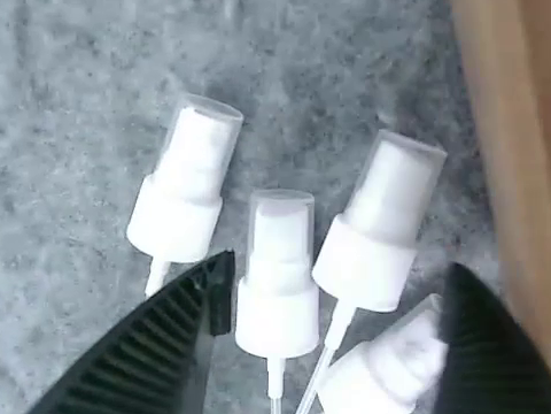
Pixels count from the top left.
Prompt: Less than 70 mm from the camera: is that where the point at (1, 46) is?
Response: no

Prompt: Less than 200 mm from the camera: is that where the point at (340, 0) is?
Response: yes

Prompt: Less than 300 mm from the camera: is that where the point at (91, 48) is?
Response: yes

Prompt: Less than 360 mm from the camera: is that where the point at (2, 365) is?
Response: yes

Prompt: Less than 79 mm from the camera: is that where the point at (45, 330) is?
Response: no

Prompt: Less than 300 mm from the camera: is that where the point at (381, 322) is?
Response: yes

Prompt: the point at (117, 30) further than 200 mm from cam
Response: no

Prompt: In the actual world, the point at (340, 0) is how far from the point at (1, 46)? Tell me briefly.
Response: About 112 mm, straight-line.

